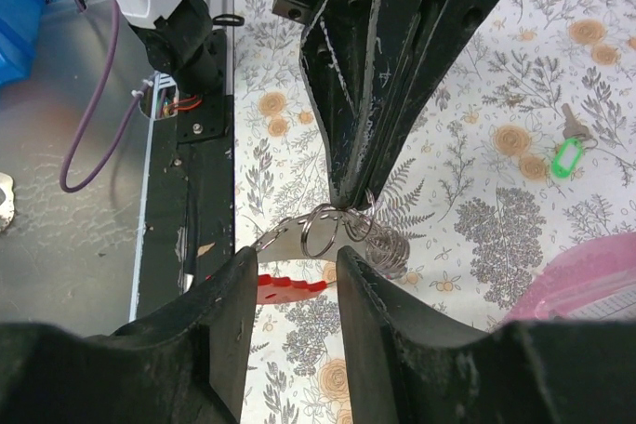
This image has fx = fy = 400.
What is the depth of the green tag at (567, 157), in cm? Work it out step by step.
Real size ≈ 4.7 cm
Edges: (557, 176), (578, 140)
Size in pixels = √((578 − 557)² + (176 − 140)²) = 42 px
Distance from the camera = focal length × real size / size in pixels = 400 × 4.7 / 42 = 44.8 cm
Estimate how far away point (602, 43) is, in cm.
48.2
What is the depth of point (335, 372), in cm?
40.5
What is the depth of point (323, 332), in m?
0.42
